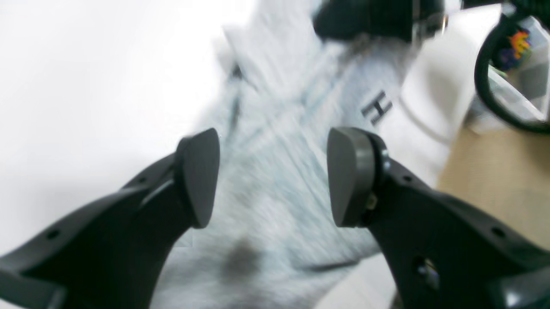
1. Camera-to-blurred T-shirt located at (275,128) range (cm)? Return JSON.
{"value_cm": 23.8}
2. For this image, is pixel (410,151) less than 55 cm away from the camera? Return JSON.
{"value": true}
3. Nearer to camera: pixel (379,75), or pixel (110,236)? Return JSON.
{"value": "pixel (110,236)"}
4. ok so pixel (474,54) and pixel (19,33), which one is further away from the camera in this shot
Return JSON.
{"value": "pixel (474,54)"}
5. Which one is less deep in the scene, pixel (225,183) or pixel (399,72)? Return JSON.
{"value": "pixel (225,183)"}
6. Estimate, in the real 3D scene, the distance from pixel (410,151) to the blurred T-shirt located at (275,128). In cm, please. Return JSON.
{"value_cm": 15.7}
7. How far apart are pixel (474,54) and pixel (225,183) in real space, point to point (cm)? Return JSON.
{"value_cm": 33.5}
